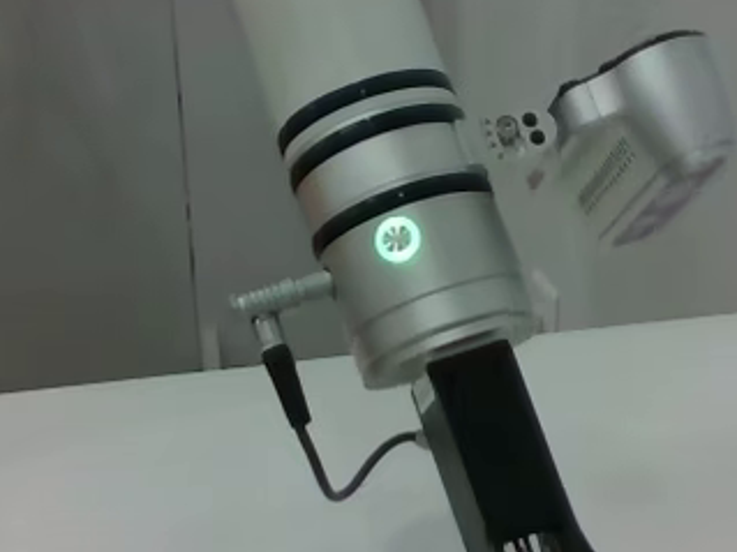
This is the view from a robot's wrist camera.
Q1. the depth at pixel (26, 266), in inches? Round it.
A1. 81

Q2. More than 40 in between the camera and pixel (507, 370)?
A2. No.

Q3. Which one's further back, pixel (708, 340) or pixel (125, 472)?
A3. pixel (708, 340)

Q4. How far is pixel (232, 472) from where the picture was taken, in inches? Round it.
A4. 27

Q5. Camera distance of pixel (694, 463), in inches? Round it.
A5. 28

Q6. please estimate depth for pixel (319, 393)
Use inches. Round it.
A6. 30

